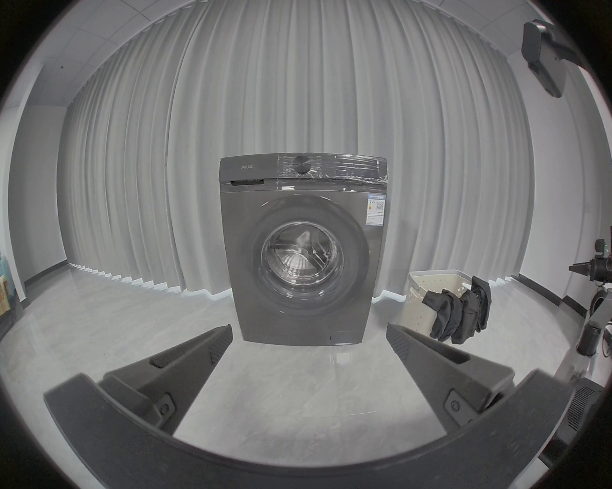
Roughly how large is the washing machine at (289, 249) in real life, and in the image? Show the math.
Actual size ≈ 58.6 cm
Edge pixels: (225, 249), (381, 249)
Size in pixels = 381 - 225 = 156 px
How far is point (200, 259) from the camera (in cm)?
105.0
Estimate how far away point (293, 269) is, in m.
0.694
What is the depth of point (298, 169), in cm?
50.1
